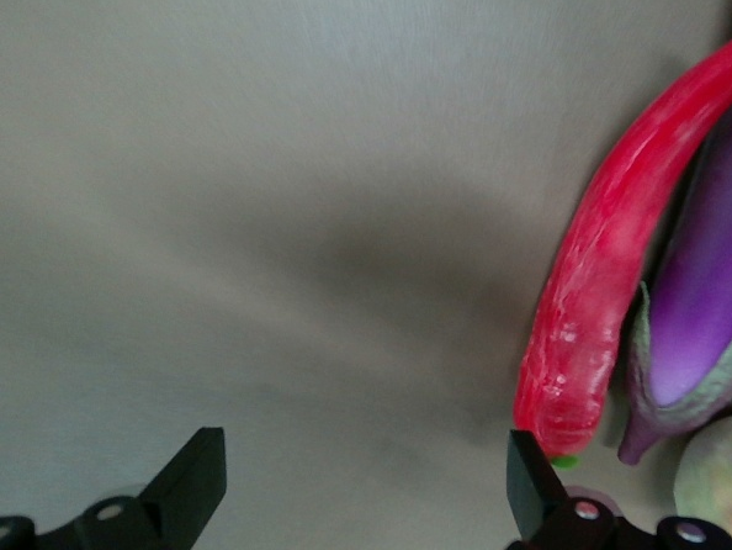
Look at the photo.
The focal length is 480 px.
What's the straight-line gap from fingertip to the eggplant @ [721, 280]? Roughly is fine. 13 centimeters
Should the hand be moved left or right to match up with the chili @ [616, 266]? right
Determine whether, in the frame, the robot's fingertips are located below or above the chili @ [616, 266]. below
